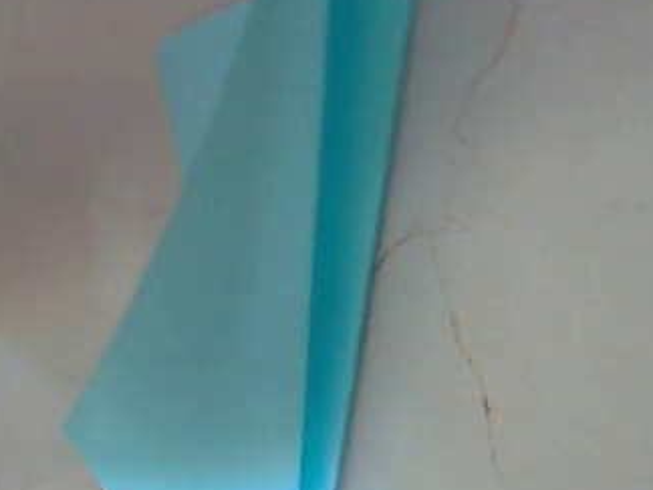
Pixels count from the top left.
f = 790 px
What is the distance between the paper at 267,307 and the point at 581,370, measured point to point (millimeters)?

About 67 mm apart.

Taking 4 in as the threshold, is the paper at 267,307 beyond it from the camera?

yes

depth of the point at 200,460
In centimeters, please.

It's about 17.9 cm away.

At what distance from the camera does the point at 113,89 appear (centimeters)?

Roughly 21.3 cm from the viewpoint.

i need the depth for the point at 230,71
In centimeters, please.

Somewhere near 17.7 cm.

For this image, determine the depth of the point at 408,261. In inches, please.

Close to 6.2 in.

